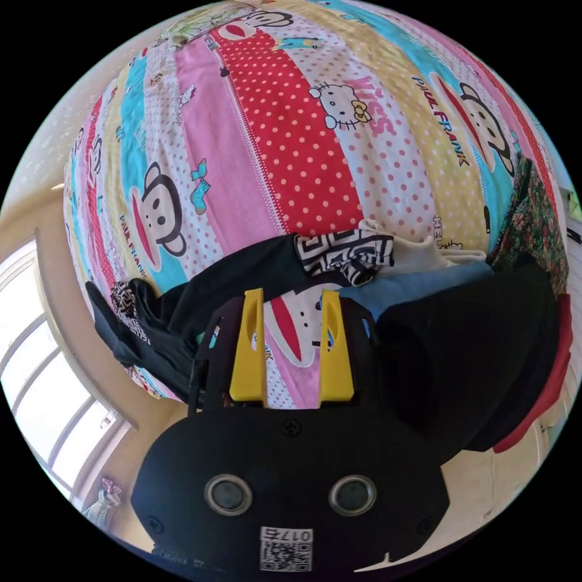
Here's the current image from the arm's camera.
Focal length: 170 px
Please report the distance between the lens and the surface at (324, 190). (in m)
0.166m
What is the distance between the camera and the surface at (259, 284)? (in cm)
23.3cm
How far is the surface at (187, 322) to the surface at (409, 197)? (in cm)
40.6cm
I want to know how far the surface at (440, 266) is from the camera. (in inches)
6.2in
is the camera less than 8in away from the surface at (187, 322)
No
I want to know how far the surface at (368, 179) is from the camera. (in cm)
14.9cm
